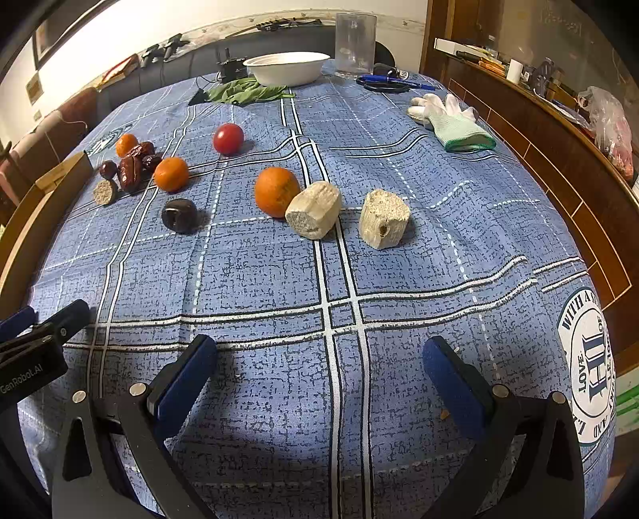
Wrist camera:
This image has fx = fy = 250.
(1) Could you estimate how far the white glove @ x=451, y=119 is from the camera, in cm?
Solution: 21.1cm.
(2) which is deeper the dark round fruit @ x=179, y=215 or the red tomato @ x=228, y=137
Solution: The red tomato.
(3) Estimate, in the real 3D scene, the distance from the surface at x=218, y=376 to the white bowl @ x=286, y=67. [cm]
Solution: 38.7cm.
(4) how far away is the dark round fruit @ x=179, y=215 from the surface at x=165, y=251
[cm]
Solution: 2.6cm.
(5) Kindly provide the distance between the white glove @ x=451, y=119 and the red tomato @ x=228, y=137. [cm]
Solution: 23.8cm.
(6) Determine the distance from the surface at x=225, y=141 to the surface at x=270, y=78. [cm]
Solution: 21.2cm.
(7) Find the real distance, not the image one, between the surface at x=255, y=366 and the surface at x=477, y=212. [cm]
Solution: 15.6cm.
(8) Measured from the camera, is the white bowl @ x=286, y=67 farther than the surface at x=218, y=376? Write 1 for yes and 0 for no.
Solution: 1
